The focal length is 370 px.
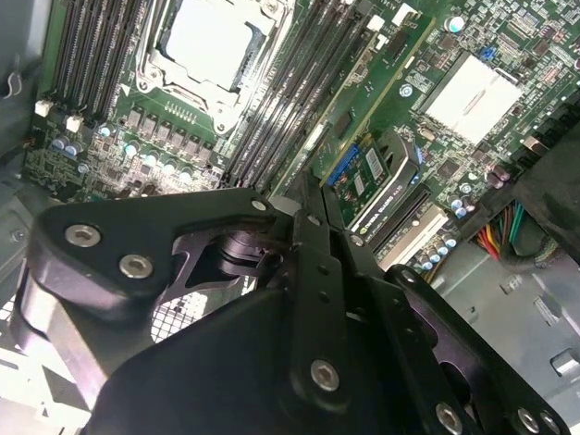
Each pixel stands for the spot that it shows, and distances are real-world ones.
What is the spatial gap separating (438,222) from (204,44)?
201 millimetres

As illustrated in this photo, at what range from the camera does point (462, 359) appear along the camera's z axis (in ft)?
0.331

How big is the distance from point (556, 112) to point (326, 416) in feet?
0.863

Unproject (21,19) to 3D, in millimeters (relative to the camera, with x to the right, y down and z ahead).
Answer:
(-154, -114, 207)

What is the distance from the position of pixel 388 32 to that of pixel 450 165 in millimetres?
102

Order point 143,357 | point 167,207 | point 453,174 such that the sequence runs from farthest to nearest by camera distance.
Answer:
1. point 453,174
2. point 167,207
3. point 143,357

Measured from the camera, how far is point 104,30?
0.716 feet

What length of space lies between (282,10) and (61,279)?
0.196 meters

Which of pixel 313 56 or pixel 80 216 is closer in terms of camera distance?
pixel 80 216

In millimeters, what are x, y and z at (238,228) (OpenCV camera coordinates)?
(-16, 3, 111)

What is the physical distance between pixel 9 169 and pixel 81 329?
0.824 feet

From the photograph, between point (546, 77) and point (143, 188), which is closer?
point (546, 77)

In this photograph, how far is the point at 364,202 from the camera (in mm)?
202

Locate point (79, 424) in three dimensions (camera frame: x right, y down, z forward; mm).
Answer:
(-105, 103, 181)

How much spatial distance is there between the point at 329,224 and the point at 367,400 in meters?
0.078

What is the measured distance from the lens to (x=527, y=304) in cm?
22.6

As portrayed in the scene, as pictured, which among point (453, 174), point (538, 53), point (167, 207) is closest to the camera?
point (167, 207)

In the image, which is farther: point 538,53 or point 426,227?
point 426,227

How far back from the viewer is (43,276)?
0.226 feet

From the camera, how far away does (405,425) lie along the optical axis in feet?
0.222

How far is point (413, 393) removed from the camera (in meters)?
0.070

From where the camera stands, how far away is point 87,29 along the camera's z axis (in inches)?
8.57

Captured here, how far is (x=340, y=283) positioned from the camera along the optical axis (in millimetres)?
94
